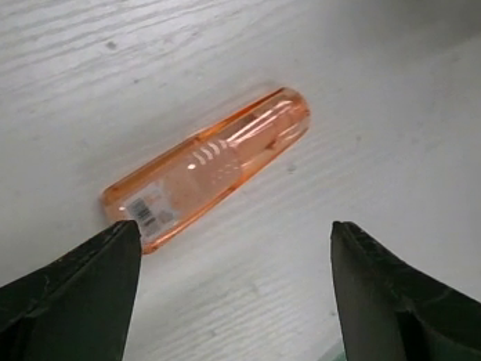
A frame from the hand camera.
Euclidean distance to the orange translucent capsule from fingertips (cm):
5
